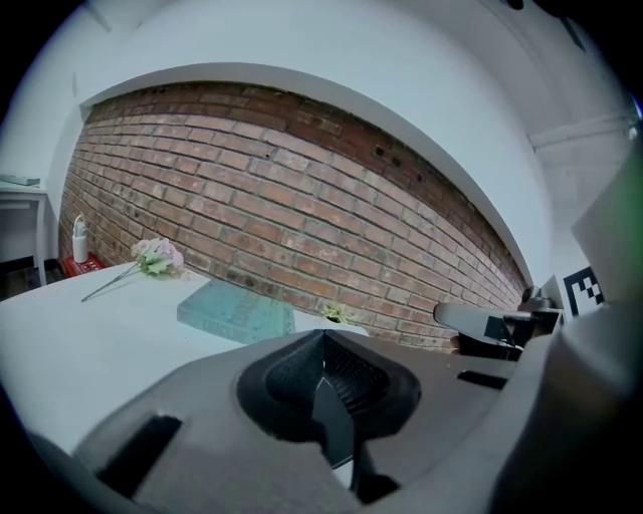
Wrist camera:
Input: What's the spatial distance between the spot at column 390, row 363 and the spot at column 253, row 186? Answer in millimetres. Digits only.
Output: 518
Input: What's the spatial distance between the spot at column 186, row 222 and the spot at column 266, row 291? Answer in millimetres. Digits only.
Output: 368
Input: What's the spatial distance between the spot at column 344, row 302 and the spot at column 384, row 161? Answer in millimetres. Digits only.
Output: 534
Input: Depth-wise, how much farther is the spot at column 384, row 161 than the spot at column 186, row 222? Answer in millimetres. Digits only.
Output: 69
Input: What depth does the camera see the spot at column 344, row 302 at? Answer in millimetres. Digits only.
Output: 519
Input: Would the spot at column 325, row 303 be farther from the viewpoint than the spot at column 390, row 363? Return a boolean.
Output: true
Input: What's the camera's distance to the spot at column 253, row 186? Answer in millimetres. Digits only.
Output: 427
